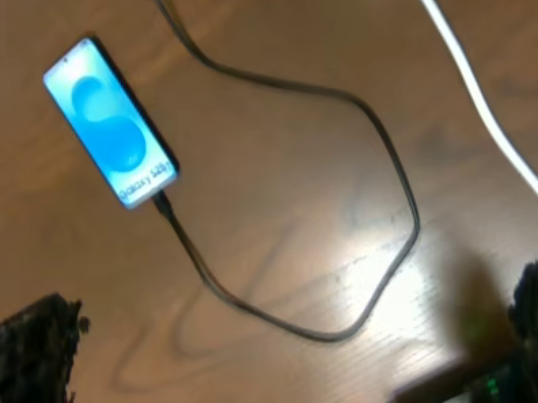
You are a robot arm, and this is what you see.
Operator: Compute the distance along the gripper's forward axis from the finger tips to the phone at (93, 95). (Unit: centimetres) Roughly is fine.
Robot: 33 cm
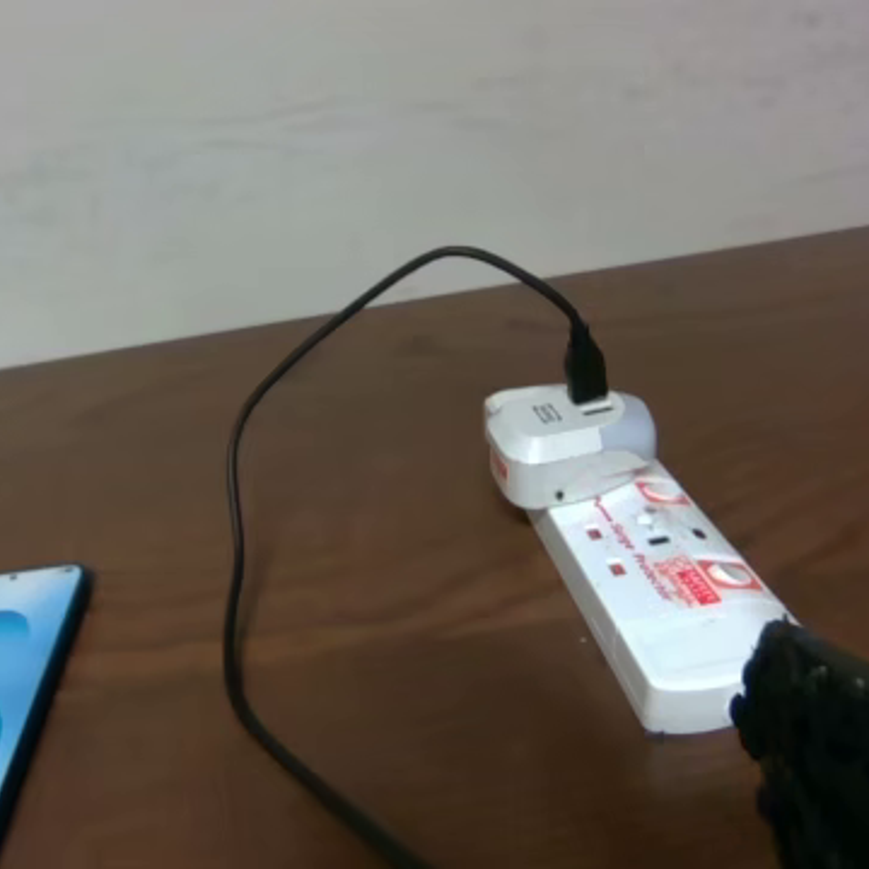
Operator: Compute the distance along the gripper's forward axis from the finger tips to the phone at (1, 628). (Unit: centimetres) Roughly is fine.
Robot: 20 cm
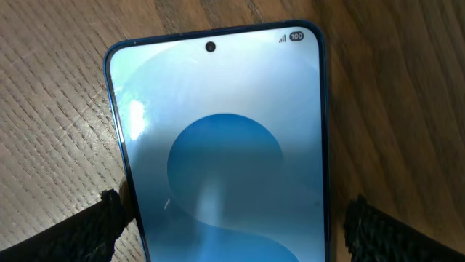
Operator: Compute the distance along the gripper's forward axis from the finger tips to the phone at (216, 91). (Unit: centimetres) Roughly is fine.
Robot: 1 cm
